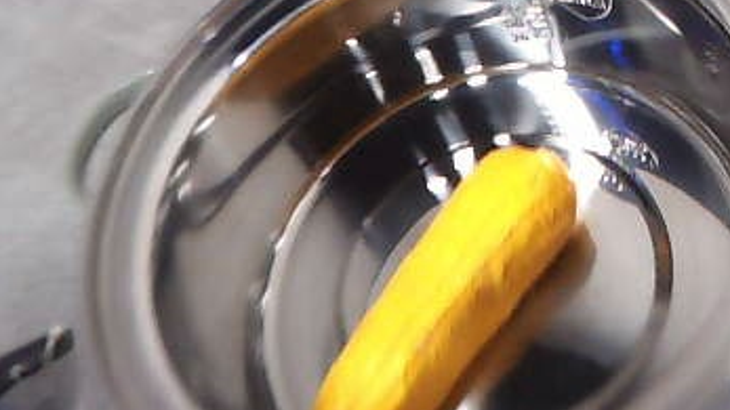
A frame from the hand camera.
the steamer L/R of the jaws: right
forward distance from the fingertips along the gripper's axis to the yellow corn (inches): 6.6
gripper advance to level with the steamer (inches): 7.7
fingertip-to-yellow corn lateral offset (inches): 0.4 right
